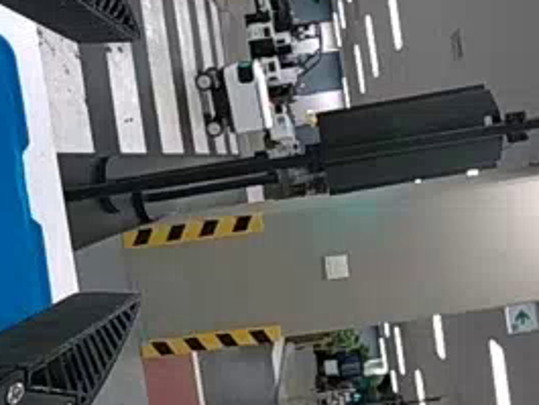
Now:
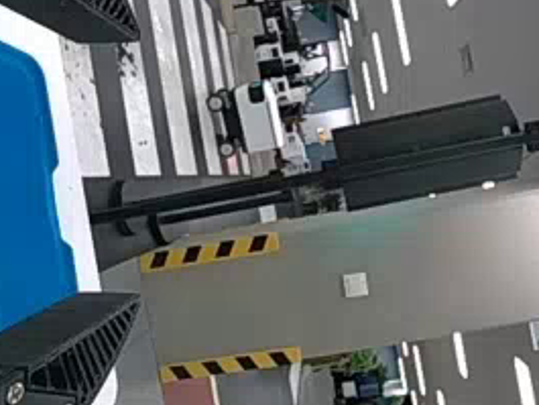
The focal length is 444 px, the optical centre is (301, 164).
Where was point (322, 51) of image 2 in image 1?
[314, 32]
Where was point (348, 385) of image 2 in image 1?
[330, 363]
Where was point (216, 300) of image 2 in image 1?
[199, 278]
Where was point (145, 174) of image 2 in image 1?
[130, 151]
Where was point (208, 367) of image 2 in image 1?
[189, 343]
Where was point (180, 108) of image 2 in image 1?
[167, 86]
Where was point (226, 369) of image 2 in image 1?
[207, 346]
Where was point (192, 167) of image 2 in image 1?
[178, 145]
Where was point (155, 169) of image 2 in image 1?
[140, 147]
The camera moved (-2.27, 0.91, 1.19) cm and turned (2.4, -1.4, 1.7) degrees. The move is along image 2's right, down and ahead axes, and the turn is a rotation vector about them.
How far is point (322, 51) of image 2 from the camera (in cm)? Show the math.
Match in image 1: (314, 32)
Lens distortion: small
Without the rotation = (314, 32) rotated by (-2.4, 1.4, -1.7) degrees = (321, 51)
Disparity in x = 321 - 322 = -1 px, too small to triangulate
Estimated depth: about 867.5 cm
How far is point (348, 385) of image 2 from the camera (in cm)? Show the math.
Match in image 1: (330, 363)
Lens distortion: small
Without the rotation = (330, 363) rotated by (-2.4, 1.4, -1.7) degrees = (348, 385)
Disparity in x = 348 - 348 = 0 px, too small to triangulate
Estimated depth: about 804.8 cm
